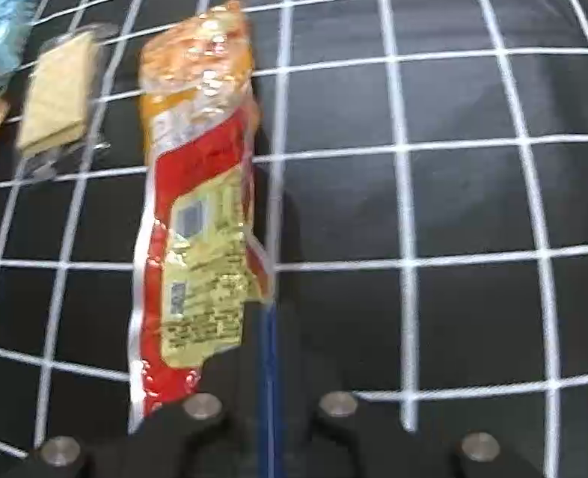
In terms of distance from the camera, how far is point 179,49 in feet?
0.712

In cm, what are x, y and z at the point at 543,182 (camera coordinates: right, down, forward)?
(9.8, -2.0, 16.0)

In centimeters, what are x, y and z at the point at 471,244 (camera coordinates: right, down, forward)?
(6.5, 0.3, 16.0)

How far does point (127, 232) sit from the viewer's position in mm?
196

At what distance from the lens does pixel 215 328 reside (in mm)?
159

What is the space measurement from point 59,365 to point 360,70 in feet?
0.626

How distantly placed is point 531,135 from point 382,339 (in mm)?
102

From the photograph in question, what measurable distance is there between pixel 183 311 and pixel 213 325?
1.5cm

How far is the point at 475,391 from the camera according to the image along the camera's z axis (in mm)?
143

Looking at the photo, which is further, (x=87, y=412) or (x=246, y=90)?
(x=246, y=90)

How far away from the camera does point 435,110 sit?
18.1cm

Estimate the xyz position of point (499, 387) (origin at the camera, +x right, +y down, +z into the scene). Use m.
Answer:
(0.071, 0.052, 0.141)

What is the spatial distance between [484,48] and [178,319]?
177 millimetres

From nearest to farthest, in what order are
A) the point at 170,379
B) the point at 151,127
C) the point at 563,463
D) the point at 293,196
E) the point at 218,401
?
the point at 218,401 < the point at 563,463 < the point at 170,379 < the point at 293,196 < the point at 151,127

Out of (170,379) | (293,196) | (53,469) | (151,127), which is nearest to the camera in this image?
(53,469)

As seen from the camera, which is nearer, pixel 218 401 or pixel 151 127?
pixel 218 401

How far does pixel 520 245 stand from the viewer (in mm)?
155

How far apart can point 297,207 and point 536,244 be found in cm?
9.4

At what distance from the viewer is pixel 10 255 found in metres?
0.209

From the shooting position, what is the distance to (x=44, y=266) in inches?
7.91

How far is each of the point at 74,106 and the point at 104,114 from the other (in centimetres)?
2.4

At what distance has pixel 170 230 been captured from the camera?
18.2 cm
